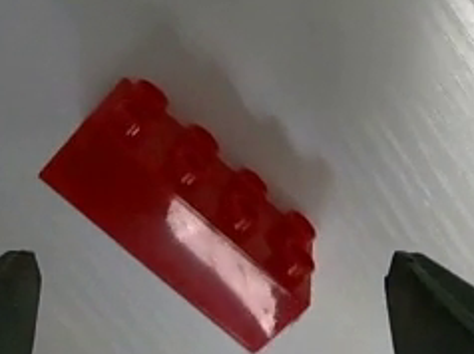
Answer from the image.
How broad is the red lego seen at (146, 176)?
(a) 5.0cm (b) 3.0cm
Answer: b
Estimate the actual length of the red lego seen at (146, 176).
(a) 1.3cm (b) 2.9cm (c) 6.3cm (d) 13.8cm
Answer: c
